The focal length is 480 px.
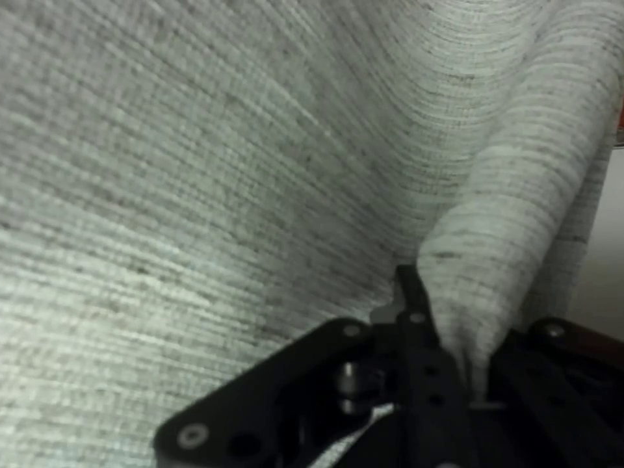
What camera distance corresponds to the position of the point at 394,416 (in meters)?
0.093

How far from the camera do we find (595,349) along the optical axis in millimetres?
109

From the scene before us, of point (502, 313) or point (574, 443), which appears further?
point (502, 313)

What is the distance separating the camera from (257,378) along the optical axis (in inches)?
4.02

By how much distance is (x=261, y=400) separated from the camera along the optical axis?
9.5cm

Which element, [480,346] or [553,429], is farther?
[480,346]

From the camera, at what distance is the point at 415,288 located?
0.463 feet

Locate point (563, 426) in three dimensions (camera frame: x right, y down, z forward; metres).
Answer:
(0.042, 0.032, 0.079)

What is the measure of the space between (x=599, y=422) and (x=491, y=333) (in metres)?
0.038

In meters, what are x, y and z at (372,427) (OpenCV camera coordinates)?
(0.012, 0.037, 0.092)

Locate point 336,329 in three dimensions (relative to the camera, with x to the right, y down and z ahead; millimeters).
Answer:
(6, 24, 119)

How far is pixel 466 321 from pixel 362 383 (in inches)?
1.23

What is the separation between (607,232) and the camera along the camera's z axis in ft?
3.967

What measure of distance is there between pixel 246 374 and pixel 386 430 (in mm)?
32

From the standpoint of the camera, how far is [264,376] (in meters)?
0.103

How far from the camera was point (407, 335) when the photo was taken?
4.60 inches

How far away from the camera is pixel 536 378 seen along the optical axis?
0.093m

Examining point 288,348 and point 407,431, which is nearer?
point 407,431

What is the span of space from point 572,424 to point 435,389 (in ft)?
0.077

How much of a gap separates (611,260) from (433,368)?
1.300 metres
